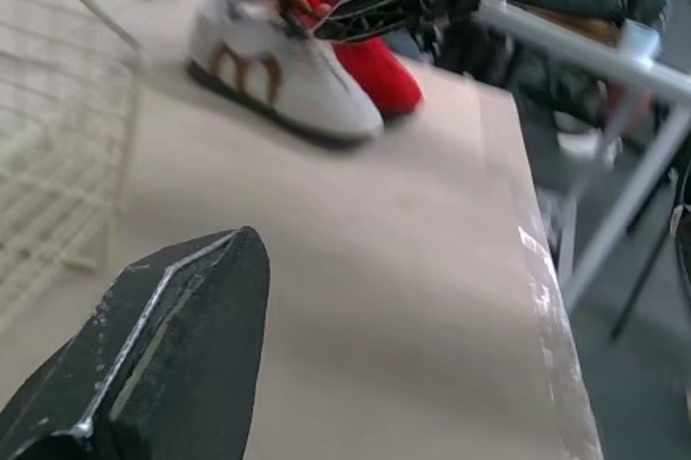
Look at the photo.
Consider two statements: the white shoe at (249, 59) is to the right of the red shoe at (385, 81), and the white shoe at (249, 59) is to the left of the red shoe at (385, 81). Which statement fails, the second claim or the first claim?

the first claim

Swiping on a touchscreen showing this image from the white shoe at (249, 59) straight over to the red shoe at (385, 81), would the swipe go right or left?

right

